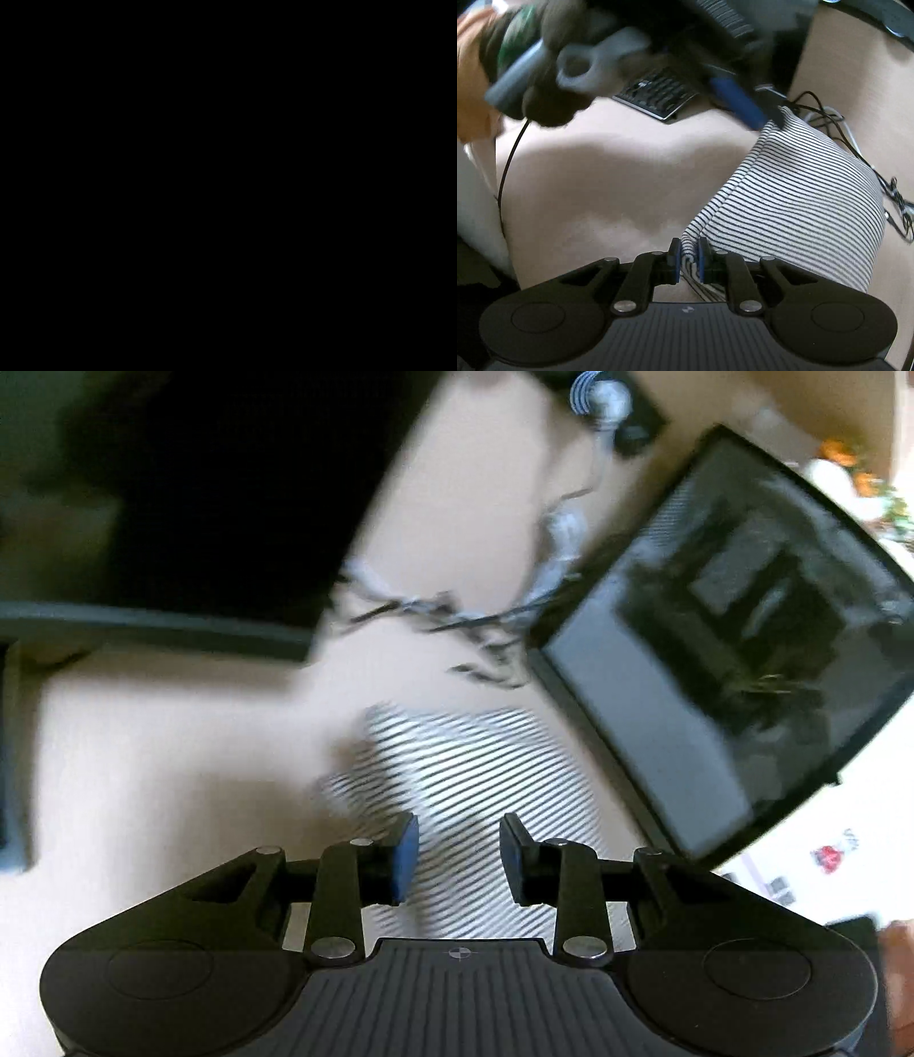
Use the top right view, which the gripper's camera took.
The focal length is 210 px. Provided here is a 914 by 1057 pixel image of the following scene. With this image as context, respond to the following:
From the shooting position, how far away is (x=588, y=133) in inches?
10.41

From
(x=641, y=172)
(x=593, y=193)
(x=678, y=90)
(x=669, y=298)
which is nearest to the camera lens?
(x=669, y=298)

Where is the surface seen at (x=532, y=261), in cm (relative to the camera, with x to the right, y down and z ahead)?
(-13.6, 5.8, 14.0)

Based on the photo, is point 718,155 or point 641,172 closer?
point 641,172

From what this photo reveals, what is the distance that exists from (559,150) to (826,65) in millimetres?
486

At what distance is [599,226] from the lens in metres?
0.172

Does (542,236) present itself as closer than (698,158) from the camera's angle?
Yes

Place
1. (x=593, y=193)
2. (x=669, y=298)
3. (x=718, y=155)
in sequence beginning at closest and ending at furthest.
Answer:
(x=669, y=298) < (x=593, y=193) < (x=718, y=155)

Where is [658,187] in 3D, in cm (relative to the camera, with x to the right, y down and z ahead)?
(-3.2, -0.9, 21.6)

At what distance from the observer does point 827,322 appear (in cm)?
4.3

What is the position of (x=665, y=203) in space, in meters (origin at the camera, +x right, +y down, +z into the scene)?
(-0.023, 0.008, 0.201)

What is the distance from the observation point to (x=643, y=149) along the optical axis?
0.845 ft

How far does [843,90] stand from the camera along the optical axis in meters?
0.295

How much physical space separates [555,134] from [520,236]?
0.166m

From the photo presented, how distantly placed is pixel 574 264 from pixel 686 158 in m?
0.172

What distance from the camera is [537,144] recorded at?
0.237m

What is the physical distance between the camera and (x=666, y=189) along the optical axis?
0.705 ft

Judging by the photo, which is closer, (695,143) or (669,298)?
(669,298)

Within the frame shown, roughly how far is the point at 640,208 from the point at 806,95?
38.8 centimetres

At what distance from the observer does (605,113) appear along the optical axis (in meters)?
0.306

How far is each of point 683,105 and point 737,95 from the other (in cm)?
22.0

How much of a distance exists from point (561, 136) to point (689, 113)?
0.207 meters

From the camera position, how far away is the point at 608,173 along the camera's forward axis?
0.724ft
